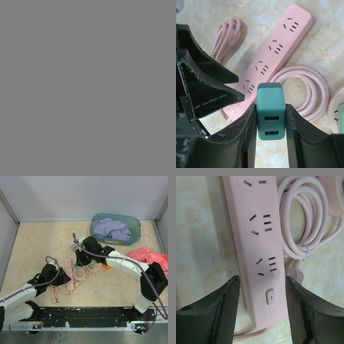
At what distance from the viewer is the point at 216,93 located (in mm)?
221

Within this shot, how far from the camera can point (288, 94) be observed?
0.909ft

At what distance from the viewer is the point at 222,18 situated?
322mm

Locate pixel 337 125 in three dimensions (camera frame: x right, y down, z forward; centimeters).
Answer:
(11.4, 6.1, 20.9)

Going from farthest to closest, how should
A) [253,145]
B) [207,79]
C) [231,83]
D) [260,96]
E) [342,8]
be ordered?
[231,83] → [342,8] → [207,79] → [260,96] → [253,145]

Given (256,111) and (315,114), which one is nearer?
(256,111)

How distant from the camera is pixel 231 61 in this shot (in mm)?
322

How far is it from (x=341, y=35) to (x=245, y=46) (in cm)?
17.7

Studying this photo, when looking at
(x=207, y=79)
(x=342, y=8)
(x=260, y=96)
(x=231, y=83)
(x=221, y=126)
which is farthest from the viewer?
(x=221, y=126)

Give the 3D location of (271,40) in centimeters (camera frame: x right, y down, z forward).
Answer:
(2.0, -7.2, 25.1)

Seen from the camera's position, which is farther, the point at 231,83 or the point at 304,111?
the point at 231,83

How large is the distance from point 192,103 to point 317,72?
0.611ft

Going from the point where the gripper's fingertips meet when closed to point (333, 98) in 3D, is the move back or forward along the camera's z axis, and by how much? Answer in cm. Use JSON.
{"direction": "forward", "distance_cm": 7.0}

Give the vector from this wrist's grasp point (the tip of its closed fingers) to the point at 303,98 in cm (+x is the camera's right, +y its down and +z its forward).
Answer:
(6.5, 0.5, 11.8)

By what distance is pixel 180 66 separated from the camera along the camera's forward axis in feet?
0.552

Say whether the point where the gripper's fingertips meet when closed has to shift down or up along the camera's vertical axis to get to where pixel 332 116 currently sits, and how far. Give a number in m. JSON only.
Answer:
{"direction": "down", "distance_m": 0.029}

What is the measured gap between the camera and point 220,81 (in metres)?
0.276

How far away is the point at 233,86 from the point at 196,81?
0.126 meters

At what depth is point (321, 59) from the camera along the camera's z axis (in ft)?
0.813

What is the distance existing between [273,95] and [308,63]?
147 mm

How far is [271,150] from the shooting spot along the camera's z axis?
0.993 ft

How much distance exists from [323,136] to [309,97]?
18.3 centimetres

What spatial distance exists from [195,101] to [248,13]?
192 millimetres

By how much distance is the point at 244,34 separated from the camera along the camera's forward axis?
0.998 ft

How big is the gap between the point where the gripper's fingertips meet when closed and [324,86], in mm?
118

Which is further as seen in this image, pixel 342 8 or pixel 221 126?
pixel 221 126

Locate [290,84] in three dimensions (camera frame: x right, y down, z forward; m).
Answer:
(0.057, 0.000, 0.274)
